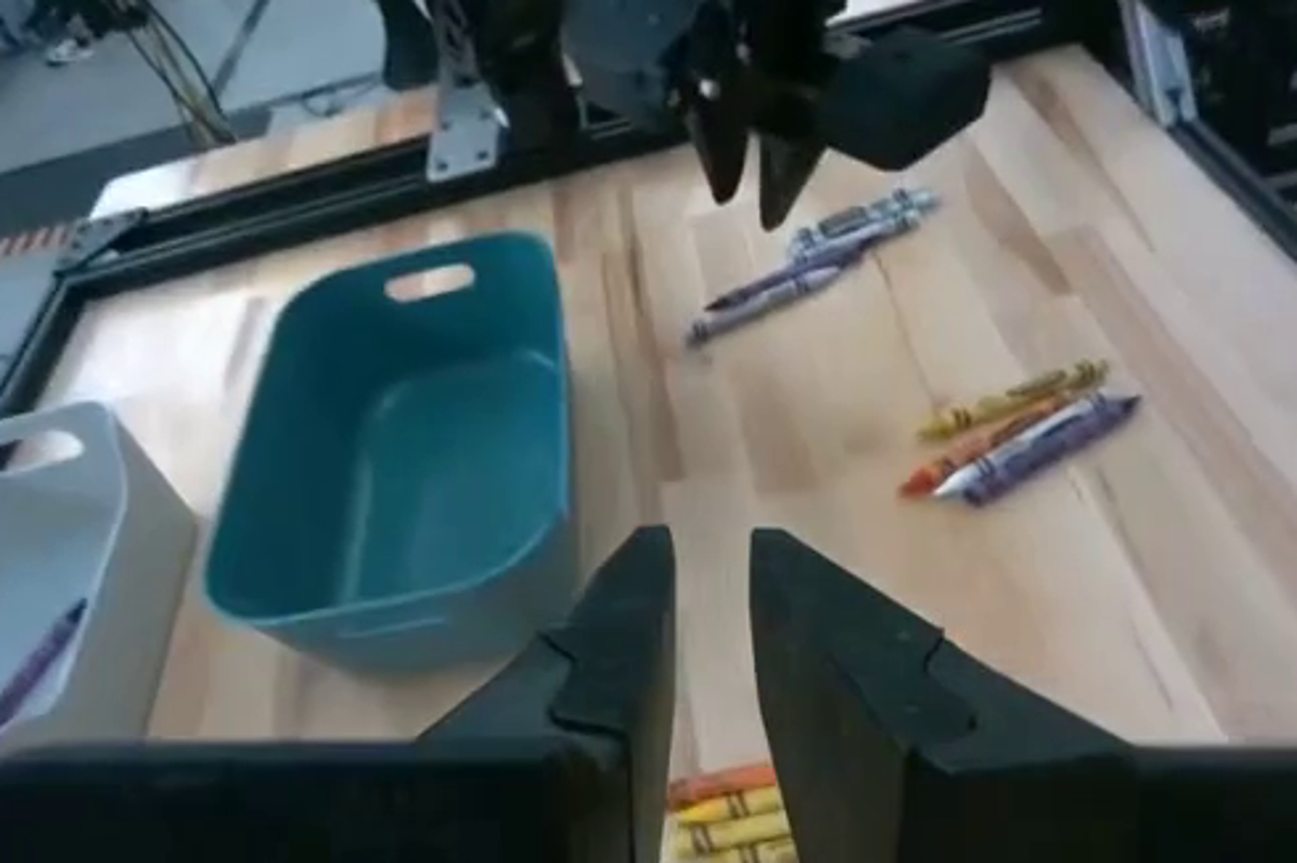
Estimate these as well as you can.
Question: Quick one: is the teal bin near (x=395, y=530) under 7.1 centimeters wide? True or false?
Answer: false

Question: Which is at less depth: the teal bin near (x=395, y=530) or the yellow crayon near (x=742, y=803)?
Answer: the yellow crayon

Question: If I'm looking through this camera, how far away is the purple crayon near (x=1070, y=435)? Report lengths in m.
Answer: 0.367 meters

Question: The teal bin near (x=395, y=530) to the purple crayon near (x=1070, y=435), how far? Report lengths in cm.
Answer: 31.3 centimeters

